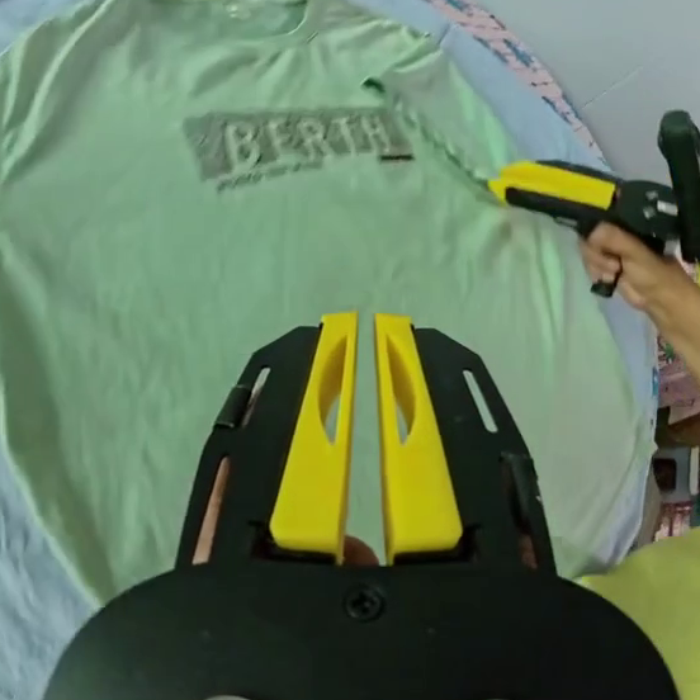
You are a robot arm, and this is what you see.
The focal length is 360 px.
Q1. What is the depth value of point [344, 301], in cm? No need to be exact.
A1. 32 centimeters

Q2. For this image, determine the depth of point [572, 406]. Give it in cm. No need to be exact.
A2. 43 centimeters

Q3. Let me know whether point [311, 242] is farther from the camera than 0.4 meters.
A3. Nope

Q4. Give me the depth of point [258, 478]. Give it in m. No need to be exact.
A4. 0.07 meters

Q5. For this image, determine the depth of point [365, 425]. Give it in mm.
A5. 299 millimeters

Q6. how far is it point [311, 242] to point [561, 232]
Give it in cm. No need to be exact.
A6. 43 centimeters

